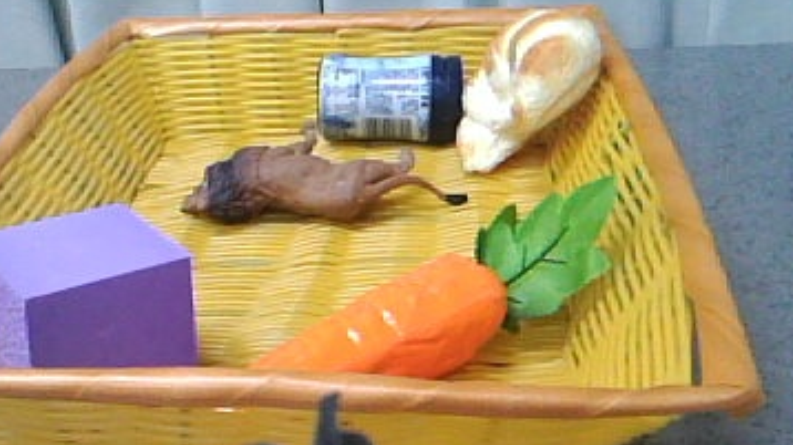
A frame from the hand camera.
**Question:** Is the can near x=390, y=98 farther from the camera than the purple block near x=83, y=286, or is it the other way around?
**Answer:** The can, it's more distant.

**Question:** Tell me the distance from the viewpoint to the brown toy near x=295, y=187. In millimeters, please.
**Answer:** Approximately 529 mm.

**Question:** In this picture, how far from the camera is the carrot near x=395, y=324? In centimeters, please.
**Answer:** It's roughly 36.4 cm from the lens.

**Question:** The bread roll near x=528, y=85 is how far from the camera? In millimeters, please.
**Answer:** 502 mm.

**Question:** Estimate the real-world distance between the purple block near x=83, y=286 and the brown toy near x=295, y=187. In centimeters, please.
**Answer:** My estimate is 20.8 cm.

